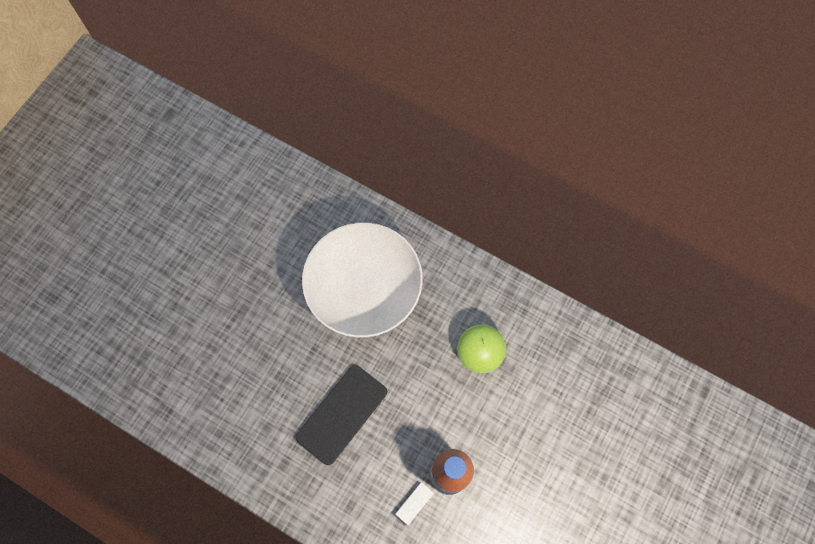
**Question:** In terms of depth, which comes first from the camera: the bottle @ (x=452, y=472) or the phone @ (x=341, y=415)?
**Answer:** bottle

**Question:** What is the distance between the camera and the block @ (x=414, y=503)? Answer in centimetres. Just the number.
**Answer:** 118

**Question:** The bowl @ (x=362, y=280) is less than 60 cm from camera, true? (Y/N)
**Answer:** N

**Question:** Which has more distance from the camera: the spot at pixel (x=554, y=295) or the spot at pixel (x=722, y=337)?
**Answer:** spot at pixel (x=722, y=337)

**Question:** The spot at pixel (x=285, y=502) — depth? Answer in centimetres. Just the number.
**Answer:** 120

